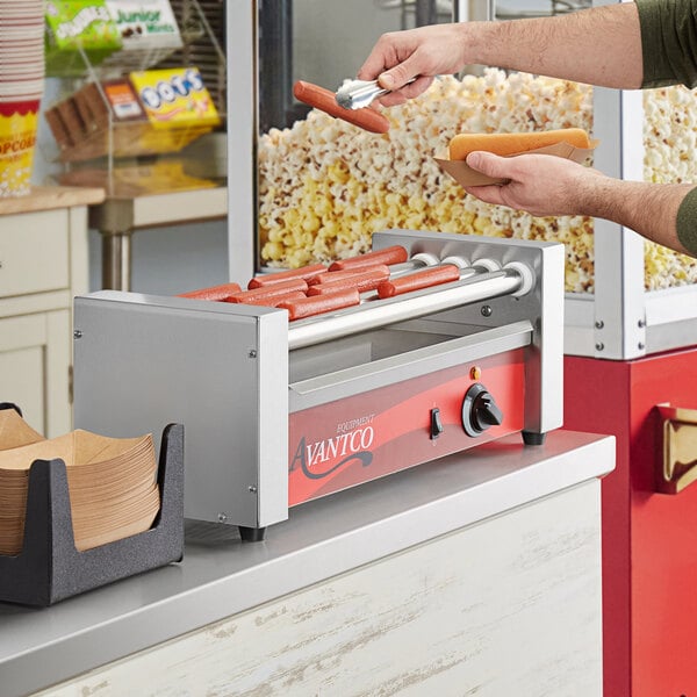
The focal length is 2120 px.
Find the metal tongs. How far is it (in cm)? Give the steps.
Position in the image: (360, 93)
Edges: (337, 99), (415, 79)
Apparent size = √((415 - 337)² + (99 - 79)²) = 81 px
Real size ≈ 9.0 cm
Distance from the camera = focal length · real size / apparent size = 2120 · 9.0 / 81 = 235.6 cm
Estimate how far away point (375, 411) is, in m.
2.193
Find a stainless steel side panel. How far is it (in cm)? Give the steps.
Position in the image: (193, 392)
Edges: (86, 296), (286, 484)
Apparent size = √((286 - 86)² + (484 - 296)²) = 274 px
Real size ≈ 26.7 cm
Distance from the camera = focal length · real size / apparent size = 2120 · 26.7 / 274 = 206.6 cm
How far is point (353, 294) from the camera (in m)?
2.210
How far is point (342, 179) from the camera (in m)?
3.029
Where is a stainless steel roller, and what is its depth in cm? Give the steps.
Position in the image: (404, 307)
Edges: (288, 337), (523, 274)
Apparent size = √((523 - 288)² + (337 - 274)²) = 243 px
Real size ≈ 25.6 cm
Distance from the camera = focal length · real size / apparent size = 2120 · 25.6 / 243 = 223.3 cm
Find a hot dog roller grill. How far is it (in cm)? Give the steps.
Position in the image: (329, 376)
Edges: (74, 415), (562, 342)
Apparent size = √((562 - 74)² + (415 - 342)²) = 493 px
Real size ≈ 50.1 cm
Distance from the camera = focal length · real size / apparent size = 2120 · 50.1 / 493 = 215.4 cm
